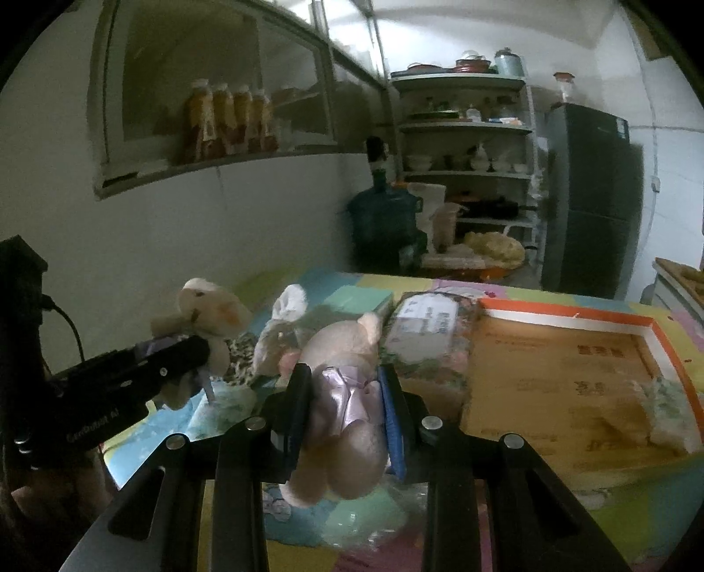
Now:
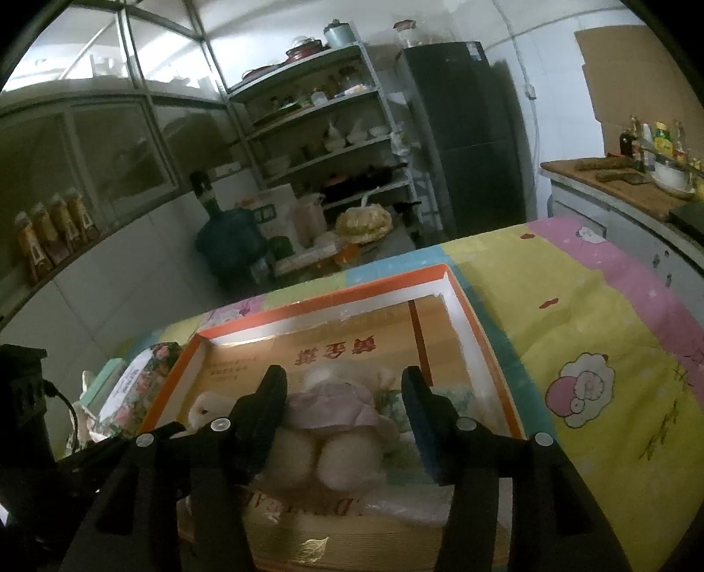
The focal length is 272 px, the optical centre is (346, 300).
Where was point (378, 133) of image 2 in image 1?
[519, 171]
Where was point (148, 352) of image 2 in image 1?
[444, 298]
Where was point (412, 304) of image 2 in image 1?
[632, 337]
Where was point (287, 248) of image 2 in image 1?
[423, 244]
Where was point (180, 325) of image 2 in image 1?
[388, 279]
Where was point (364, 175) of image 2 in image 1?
[493, 203]
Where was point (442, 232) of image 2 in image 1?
[540, 282]
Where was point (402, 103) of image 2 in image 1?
[544, 150]
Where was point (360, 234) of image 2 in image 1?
[495, 259]
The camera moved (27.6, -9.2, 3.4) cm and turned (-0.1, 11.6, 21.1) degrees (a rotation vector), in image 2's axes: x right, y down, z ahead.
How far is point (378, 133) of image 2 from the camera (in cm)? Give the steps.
Match in image 1: (519, 171)
Lens distortion: too large to triangulate
Depth by eye ≈ 158.4 cm
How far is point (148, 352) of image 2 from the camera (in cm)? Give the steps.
Match in image 1: (444, 298)
Lens distortion: too large to triangulate
Depth by eye ≈ 25.5 cm
